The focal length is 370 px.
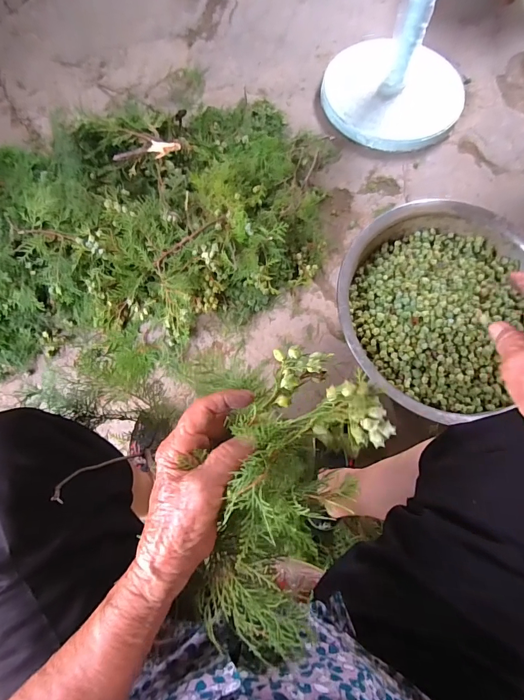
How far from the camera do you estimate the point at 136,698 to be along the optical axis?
297 millimetres

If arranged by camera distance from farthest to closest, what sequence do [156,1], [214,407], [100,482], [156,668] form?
1. [156,1]
2. [100,482]
3. [156,668]
4. [214,407]

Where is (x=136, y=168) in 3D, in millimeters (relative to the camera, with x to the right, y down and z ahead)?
(-272, -392, 809)

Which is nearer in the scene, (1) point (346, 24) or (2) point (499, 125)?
(2) point (499, 125)

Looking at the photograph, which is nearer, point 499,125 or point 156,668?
point 156,668

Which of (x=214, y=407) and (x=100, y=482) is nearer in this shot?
(x=214, y=407)

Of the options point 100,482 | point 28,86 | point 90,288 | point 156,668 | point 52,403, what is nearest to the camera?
point 156,668

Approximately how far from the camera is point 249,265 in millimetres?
796

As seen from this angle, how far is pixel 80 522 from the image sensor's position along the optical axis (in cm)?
35.4

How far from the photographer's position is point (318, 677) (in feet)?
0.87

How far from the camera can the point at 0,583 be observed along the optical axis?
1.001 ft

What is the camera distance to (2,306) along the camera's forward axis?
2.617 feet

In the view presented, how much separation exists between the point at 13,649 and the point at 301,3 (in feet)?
5.34

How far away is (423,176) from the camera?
0.99 meters

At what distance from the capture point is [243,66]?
3.630ft

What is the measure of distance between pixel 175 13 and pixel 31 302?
102.1cm

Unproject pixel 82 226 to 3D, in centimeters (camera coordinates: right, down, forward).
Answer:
(-35.3, -24.2, 73.1)

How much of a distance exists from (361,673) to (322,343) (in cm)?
63.6

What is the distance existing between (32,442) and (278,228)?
2.031 ft

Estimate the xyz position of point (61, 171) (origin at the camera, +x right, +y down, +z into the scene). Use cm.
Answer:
(-43.5, -38.6, 80.9)

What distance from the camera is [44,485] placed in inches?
13.38

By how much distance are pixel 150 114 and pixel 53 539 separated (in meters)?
0.86

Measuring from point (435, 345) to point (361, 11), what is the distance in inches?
47.11
